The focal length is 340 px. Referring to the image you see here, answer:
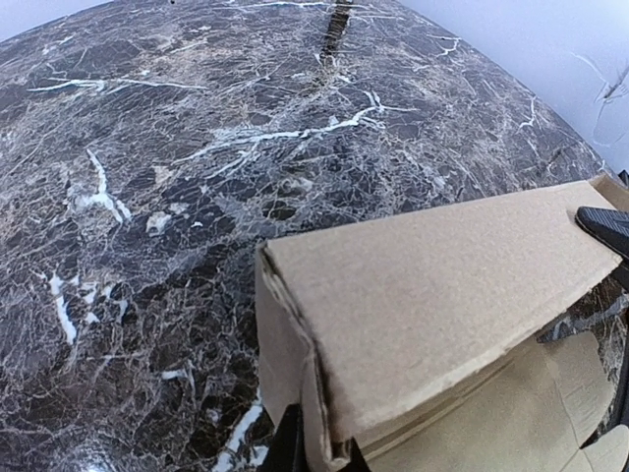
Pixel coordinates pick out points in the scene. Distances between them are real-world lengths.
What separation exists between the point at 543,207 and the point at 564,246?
0.074 ft

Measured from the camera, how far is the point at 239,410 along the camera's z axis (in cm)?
13.4

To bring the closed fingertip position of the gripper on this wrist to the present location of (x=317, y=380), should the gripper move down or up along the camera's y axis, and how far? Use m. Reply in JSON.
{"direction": "up", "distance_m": 0.028}

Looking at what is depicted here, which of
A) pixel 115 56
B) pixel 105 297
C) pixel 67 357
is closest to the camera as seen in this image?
pixel 67 357

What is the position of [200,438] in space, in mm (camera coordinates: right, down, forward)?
(-45, 86, 123)

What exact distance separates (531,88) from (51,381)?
76.2 centimetres

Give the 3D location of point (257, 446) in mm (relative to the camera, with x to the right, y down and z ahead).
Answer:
(-21, 91, 127)

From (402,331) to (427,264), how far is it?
2.2 cm

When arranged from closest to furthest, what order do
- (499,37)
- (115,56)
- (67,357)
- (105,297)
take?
1. (67,357)
2. (105,297)
3. (115,56)
4. (499,37)

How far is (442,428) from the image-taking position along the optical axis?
5.56 inches

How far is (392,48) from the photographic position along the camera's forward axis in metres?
0.375

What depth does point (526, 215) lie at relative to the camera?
98 mm

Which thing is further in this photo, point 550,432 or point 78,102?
point 78,102

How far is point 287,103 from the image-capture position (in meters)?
0.255

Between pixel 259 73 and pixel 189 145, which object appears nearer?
pixel 189 145

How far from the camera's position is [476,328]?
63mm

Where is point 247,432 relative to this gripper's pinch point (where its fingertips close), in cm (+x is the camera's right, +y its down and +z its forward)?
(-2.8, 3.1, 3.7)

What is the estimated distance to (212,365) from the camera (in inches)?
5.59

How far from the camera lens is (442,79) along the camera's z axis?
1.187 feet

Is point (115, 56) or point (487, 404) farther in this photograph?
point (115, 56)

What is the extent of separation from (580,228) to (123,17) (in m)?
0.455

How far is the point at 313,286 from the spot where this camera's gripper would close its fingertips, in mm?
48

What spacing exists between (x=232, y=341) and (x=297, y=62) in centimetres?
26.4

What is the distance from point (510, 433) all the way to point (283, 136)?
23.7cm

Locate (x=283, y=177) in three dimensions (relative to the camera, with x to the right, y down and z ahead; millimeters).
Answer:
(-14, -38, 211)

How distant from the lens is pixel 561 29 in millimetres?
406

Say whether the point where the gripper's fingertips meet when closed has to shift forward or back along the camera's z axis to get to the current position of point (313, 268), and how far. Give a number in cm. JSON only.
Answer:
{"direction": "back", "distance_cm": 1.7}
